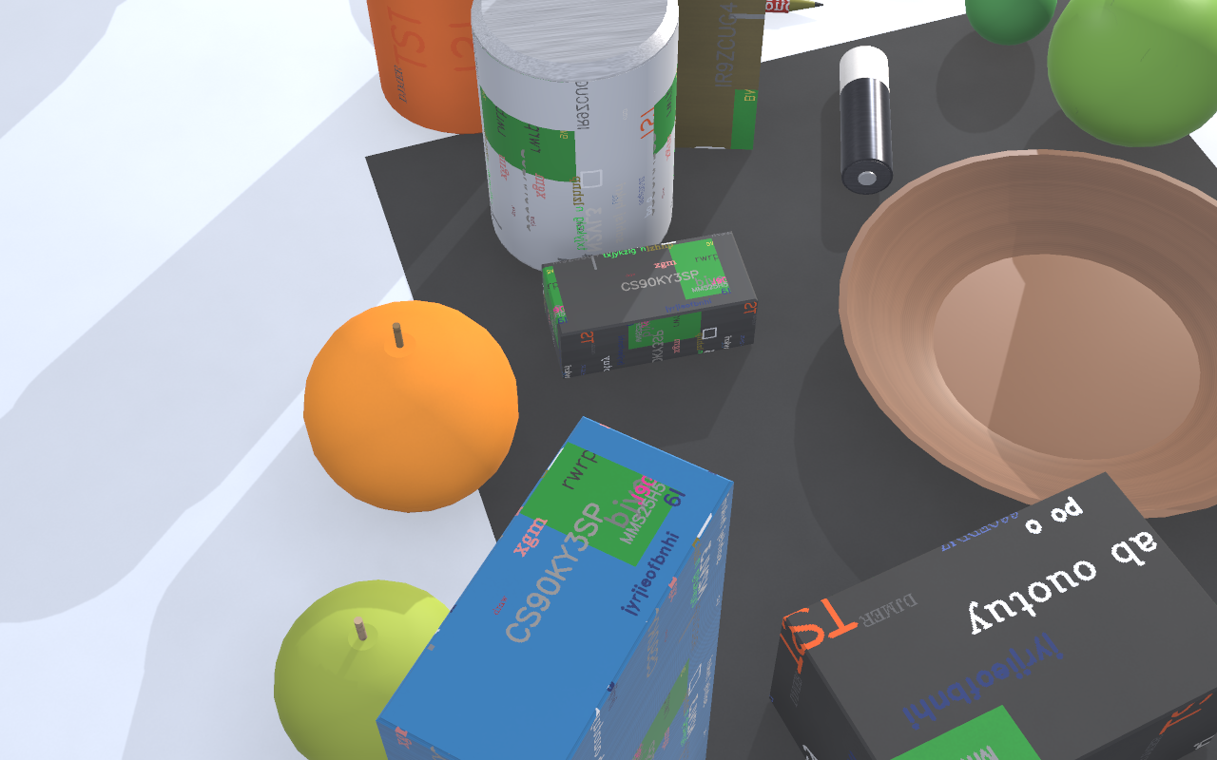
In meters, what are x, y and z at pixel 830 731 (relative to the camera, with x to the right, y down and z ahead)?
(0.065, 0.103, 0.437)

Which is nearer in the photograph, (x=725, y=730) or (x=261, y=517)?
(x=725, y=730)

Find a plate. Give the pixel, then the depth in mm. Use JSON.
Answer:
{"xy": [1045, 325], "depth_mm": 572}

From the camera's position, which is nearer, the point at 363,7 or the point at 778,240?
the point at 778,240

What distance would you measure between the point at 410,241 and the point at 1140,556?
308 millimetres

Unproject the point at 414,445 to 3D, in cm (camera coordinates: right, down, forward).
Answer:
(-6.3, 2.1, 48.0)

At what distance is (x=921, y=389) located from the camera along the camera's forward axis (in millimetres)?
547

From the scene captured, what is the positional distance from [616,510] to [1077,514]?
19.3cm

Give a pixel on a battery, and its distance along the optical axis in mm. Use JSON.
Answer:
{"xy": [865, 121], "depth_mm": 617}

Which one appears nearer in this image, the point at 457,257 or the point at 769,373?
the point at 769,373

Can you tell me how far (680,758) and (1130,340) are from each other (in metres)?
0.264

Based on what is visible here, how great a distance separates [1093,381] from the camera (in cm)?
55.5

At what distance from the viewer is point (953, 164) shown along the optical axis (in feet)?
1.954

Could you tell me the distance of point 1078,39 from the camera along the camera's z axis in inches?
23.62

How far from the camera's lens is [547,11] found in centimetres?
52.4

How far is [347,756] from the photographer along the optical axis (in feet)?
1.423

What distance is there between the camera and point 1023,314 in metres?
0.575

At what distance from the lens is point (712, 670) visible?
40.7 centimetres

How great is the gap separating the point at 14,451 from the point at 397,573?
154mm
